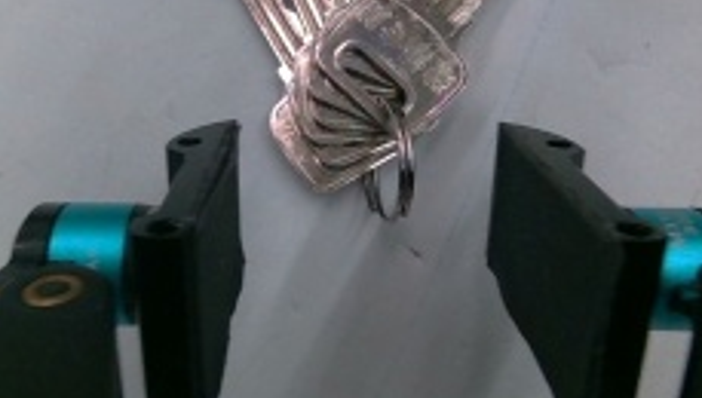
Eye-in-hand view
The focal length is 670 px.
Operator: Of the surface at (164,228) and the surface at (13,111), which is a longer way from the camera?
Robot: the surface at (13,111)
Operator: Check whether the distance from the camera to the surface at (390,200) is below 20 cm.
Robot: yes
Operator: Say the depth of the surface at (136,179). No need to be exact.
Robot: 12 cm
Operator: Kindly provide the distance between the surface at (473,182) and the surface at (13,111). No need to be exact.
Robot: 9 cm
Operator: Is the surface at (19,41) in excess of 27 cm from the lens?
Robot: no
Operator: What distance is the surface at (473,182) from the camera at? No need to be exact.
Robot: 12 cm
